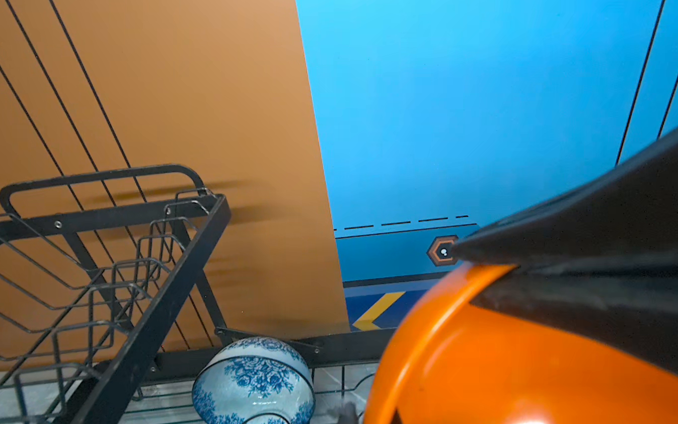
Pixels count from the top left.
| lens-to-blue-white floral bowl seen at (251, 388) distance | 382 millimetres |
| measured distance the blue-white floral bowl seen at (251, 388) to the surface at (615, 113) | 476 millimetres |
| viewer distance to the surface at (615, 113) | 326 millimetres |
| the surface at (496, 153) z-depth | 352 millimetres |
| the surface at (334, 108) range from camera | 342 millimetres |
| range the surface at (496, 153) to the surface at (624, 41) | 143 millimetres |
